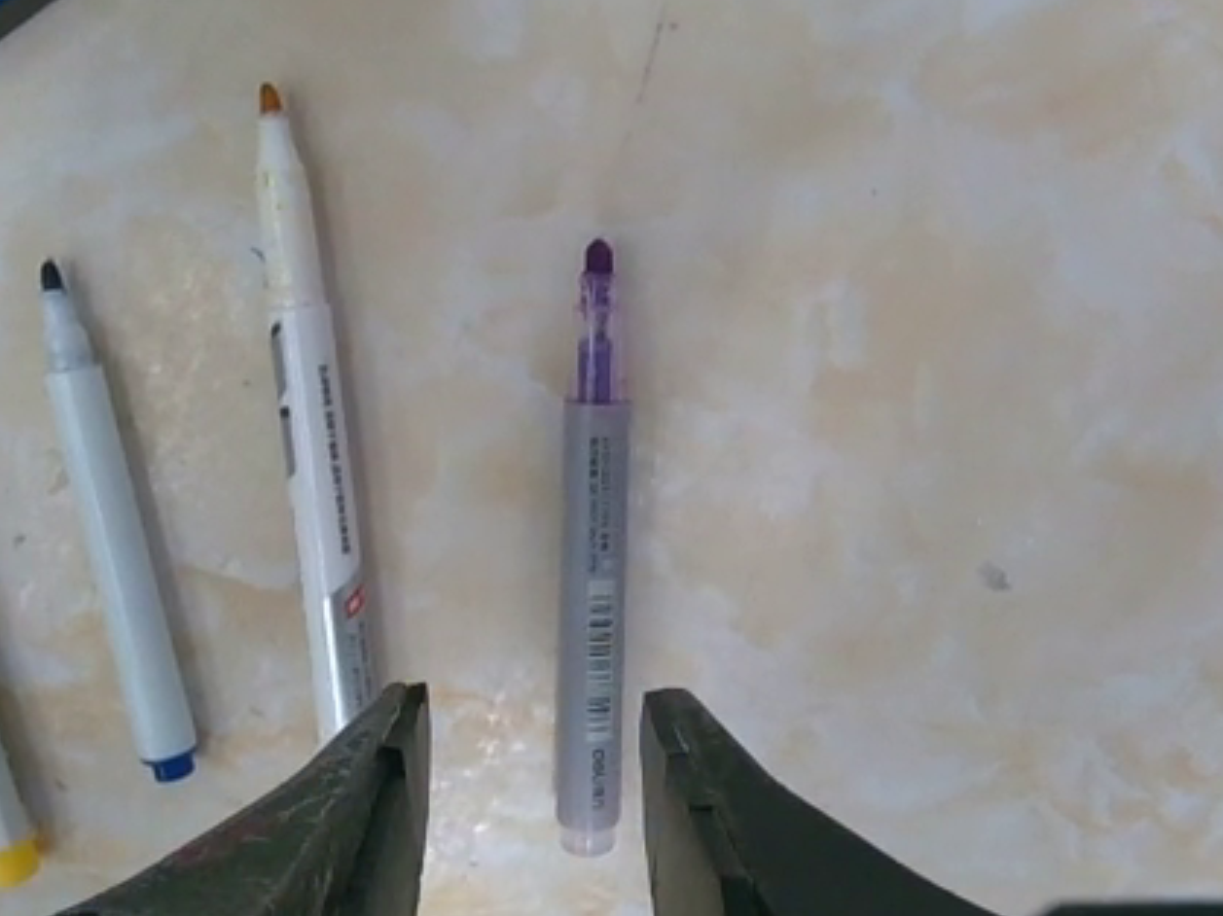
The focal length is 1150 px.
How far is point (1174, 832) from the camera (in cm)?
22.5
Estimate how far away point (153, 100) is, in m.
0.18
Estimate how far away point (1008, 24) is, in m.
0.18
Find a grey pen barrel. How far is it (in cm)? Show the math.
Pixel: (591, 616)
Endpoints: (587, 853), (596, 407)
Size in pixels = √((596 - 587)² + (853 - 407)²) = 446 px
Real size ≈ 8.1 cm
Depth = focal length · real size / size in pixels = 1150 · 8.1 / 446 = 20.9 cm
